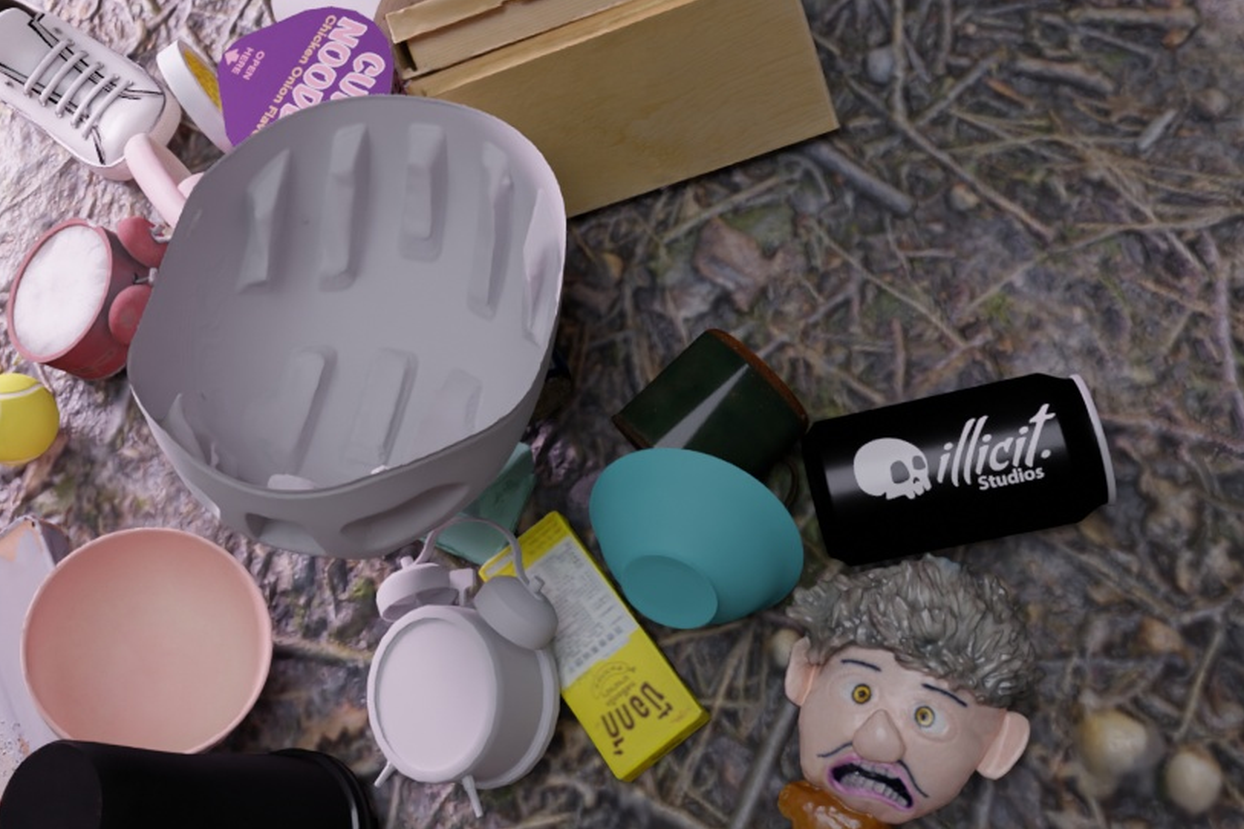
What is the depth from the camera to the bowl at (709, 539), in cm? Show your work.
Edges: (595, 538), (801, 538)
True size across the line of sight ≈ 11.2 cm
Apparent size = 801 − 595 = 206 px
Focal length ≈ 1400 px
Distance = focal length × true size / apparent size = 1400 × 11.2 / 206 = 76.1 cm
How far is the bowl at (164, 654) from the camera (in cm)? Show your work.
Edges: (22, 640), (273, 640)
True size across the line of sight ≈ 15.5 cm
Apparent size = 273 − 22 = 251 px
Distance = focal length × true size / apparent size = 1400 × 15.5 / 251 = 86.5 cm
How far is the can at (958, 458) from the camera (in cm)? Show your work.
Edges: (811, 500), (1105, 436)
True size across the line of sight ≈ 16.0 cm
Apparent size = √((1105 − 811)² + (500 − 436)²) = 301 px
Distance = focal length × true size / apparent size = 1400 × 16.0 / 301 = 74.4 cm
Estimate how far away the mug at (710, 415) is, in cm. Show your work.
Edges: (662, 370), (771, 479)
True size across the line of sight ≈ 8.9 cm
Apparent size = √((771 − 662)² + (479 − 370)²) = 154 px
Distance = focal length × true size / apparent size = 1400 × 8.9 / 154 = 80.9 cm
